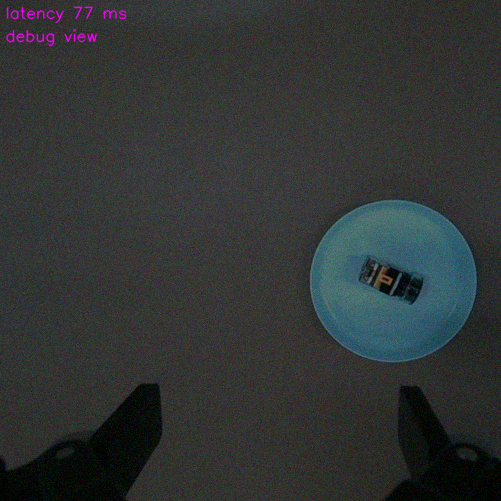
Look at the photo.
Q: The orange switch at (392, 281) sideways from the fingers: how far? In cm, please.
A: right by 10.4 cm
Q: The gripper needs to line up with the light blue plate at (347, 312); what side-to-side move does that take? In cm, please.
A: right by 6.1 cm
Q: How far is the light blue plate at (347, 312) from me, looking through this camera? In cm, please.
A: approx. 48.2 cm
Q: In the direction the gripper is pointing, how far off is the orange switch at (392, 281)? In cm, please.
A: approx. 27.6 cm
